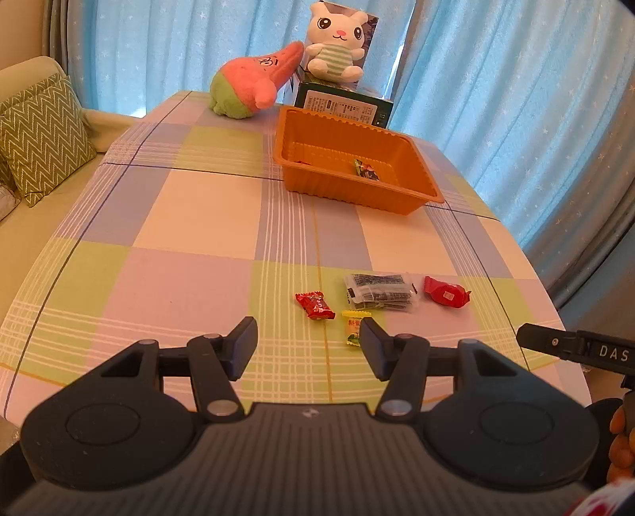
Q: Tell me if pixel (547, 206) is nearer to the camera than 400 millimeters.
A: no
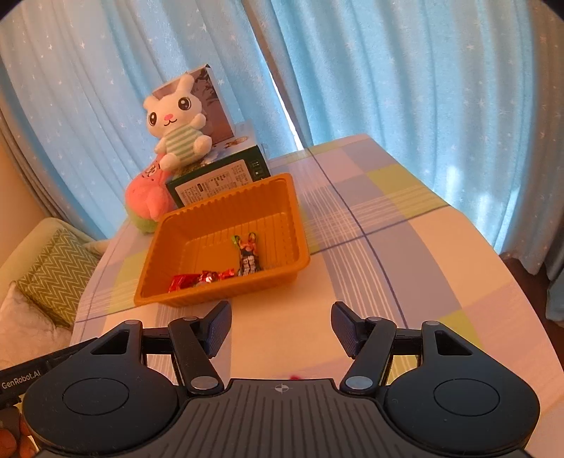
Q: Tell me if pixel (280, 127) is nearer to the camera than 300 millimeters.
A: no
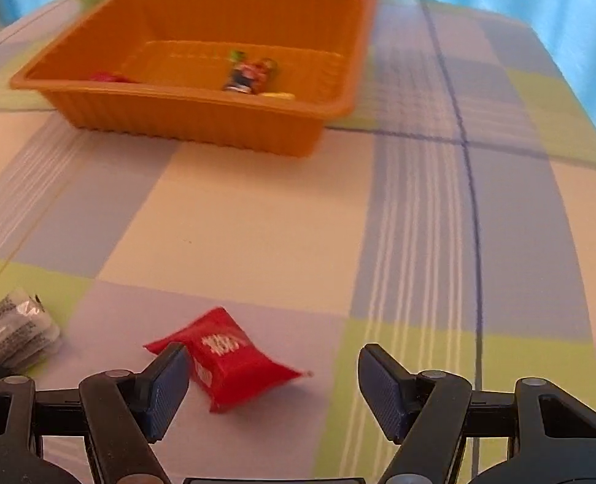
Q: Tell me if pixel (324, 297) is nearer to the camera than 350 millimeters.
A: yes
